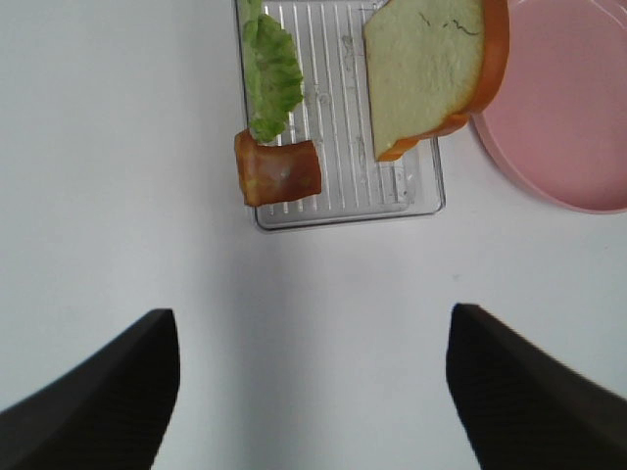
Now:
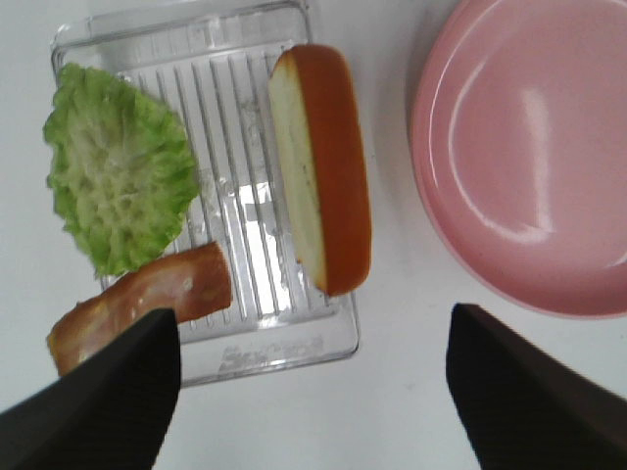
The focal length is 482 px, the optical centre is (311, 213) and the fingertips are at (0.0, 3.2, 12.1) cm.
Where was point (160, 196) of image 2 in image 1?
[274, 95]
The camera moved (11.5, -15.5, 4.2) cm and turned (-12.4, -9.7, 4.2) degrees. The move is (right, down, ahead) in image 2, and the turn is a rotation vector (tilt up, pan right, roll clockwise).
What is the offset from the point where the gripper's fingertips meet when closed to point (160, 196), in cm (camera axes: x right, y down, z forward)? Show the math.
In image 1: (274, 95)
Lens distortion: small
Without the rotation = (274, 95) rotated by (12.4, 9.7, -4.2) degrees = (343, -24)
Disparity in y = -24 − 196 = -220 px
Pixels from centre = -24 − 213 = -237 px
Depth = (focal length × move down − pixels from centre × move ahead) / disparity = (482 × (-15.5) − (-237) × 4.2) / (-220) = (-7471 − (-995.4)) / (-220) = -6475.6 / (-220) = 29.4 cm
Right of the camera = (x − centre x) × depth / focal length = (160 − 311) × 29.4 / 482 = -9.2 cm
Down from the camera = (y − centre y) × depth / focal length = (196 − 213) × 29.4 / 482 = -1.0 cm
Offset = (right, down, depth) − fingertips = (-9.2, -1.0, 29.4) − (0.0, 3.2, 12.1) = (-9.2, -4.2, 17.3) cm
If I closed now, would that point be between the fingertips? no
